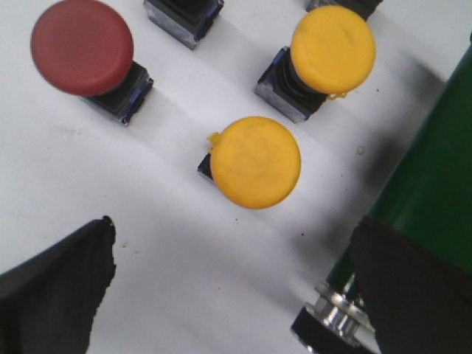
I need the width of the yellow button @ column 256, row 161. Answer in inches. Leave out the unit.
1.5

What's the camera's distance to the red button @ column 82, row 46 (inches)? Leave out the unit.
5.6

